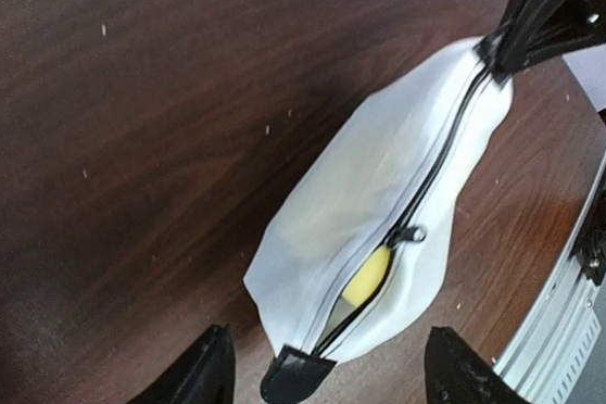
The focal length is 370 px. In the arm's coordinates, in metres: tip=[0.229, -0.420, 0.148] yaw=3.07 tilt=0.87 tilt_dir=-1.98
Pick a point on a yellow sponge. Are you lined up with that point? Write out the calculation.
Yellow sponge: pixel (362, 287)
Spot straight below the gripper: (270, 324)
Error right in the image ≈ 0.036 m
Error up in the image ≈ 0.019 m
Image right, in the arm's axes = (cos(yaw), sin(yaw)) = (cos(3.07), sin(3.07)) = (-0.997, 0.072)
Image up, in the arm's axes = (-sin(yaw), cos(yaw)) = (-0.072, -0.997)
Move = error right × image right + error up × image up = 0.036 × (-0.997, 0.072) + 0.019 × (-0.072, -0.997) = (-0.037, -0.016) m
New position = tip + move = (0.229, -0.420) + (-0.037, -0.016) = (0.192, -0.436) m
Distance to move = √((-0.037)² + (-0.016)²) = 0.040 m
Lined up (within 0.02 m)? 0.040 ≥ 0.02, so no
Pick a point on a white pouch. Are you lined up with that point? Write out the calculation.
White pouch: pixel (380, 190)
Spot straight below the gripper: (270, 324)
Error right in the image ≈ 0.043 m
Error up in the image ≈ 0.062 m
Image right, in the arm's axes = (cos(yaw), sin(yaw)) = (cos(3.07), sin(3.07)) = (-0.997, 0.072)
Image up, in the arm's axes = (-sin(yaw), cos(yaw)) = (-0.072, -0.997)
Move = error right × image right + error up × image up = 0.043 × (-0.997, 0.072) + 0.062 × (-0.072, -0.997) = (-0.047, -0.059) m
New position = tip + move = (0.229, -0.420) + (-0.047, -0.059) = (0.182, -0.479) m
Distance to move = √((-0.047)² + (-0.059)²) = 0.075 m
Lined up (within 0.02 m)? 0.075 ≥ 0.02, so no
